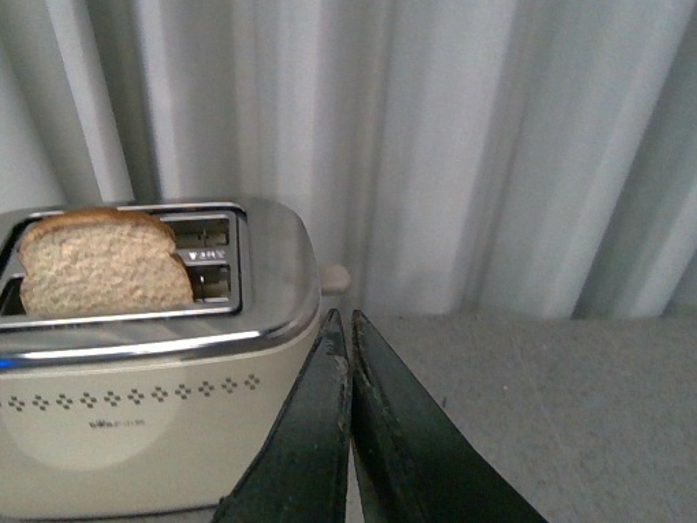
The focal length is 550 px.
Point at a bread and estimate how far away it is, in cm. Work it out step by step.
Location: (96, 262)
Endpoints: (24, 266), (178, 257)
Size in the image = √((178 - 24)² + (266 - 257)²) = 154 px
Actual size ≈ 9.1 cm
Depth = focal length × actual size / size in the image = 550 × 9.1 / 154 = 32.5 cm
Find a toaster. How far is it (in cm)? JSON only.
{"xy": [131, 413], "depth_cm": 31.6}
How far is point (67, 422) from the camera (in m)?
0.32
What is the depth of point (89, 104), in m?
0.45
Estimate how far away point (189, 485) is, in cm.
36.5
